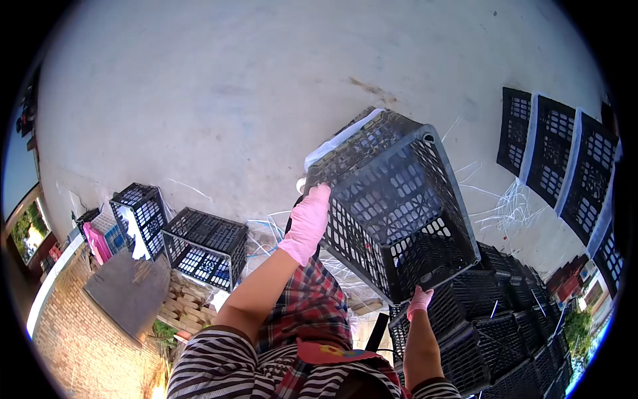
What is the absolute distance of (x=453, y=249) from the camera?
58.2cm

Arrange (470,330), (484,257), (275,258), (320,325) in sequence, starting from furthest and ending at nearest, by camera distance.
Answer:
1. (484,257)
2. (470,330)
3. (320,325)
4. (275,258)

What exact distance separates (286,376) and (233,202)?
113.2 cm

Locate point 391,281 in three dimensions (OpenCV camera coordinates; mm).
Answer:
(276, 274, 684)

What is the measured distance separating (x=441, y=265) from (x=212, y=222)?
1227 mm

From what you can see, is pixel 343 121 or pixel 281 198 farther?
pixel 281 198

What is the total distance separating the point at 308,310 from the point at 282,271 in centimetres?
16.2

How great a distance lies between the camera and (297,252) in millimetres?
360

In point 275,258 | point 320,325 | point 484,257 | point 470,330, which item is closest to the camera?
point 275,258

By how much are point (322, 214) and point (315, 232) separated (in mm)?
36

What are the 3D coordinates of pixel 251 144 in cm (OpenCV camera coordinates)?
(-33.4, -32.2, 97.1)

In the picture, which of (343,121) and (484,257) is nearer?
(343,121)

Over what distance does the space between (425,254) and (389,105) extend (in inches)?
25.08

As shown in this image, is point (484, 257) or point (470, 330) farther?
point (484, 257)

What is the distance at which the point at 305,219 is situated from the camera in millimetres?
377

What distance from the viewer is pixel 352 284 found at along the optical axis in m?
1.439

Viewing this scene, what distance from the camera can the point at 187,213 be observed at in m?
1.143

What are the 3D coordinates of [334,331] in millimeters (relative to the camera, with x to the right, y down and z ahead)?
(39, 280, 401)

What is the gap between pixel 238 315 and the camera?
0.275 metres

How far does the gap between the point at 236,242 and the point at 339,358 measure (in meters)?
0.998

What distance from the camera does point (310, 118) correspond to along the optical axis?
0.873m

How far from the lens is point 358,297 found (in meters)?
1.464

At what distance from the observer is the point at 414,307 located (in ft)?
1.585
